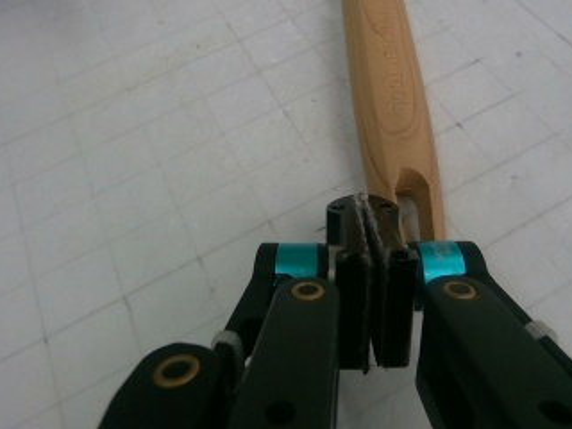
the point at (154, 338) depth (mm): 112
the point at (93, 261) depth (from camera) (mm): 126
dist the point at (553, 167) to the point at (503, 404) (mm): 99
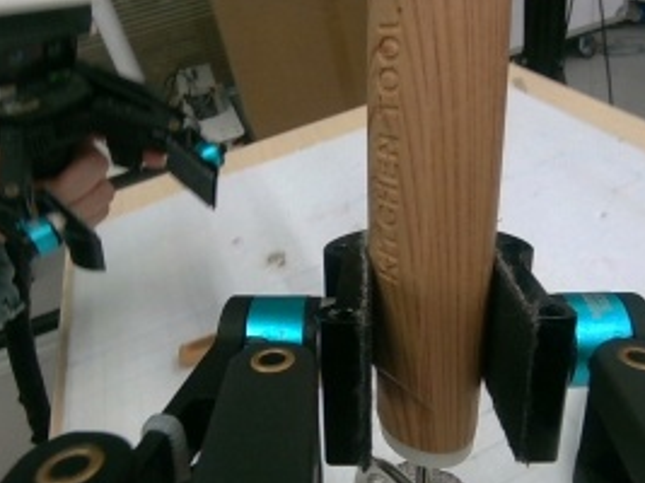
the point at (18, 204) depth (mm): 251
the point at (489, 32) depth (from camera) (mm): 79
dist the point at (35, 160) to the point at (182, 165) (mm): 82
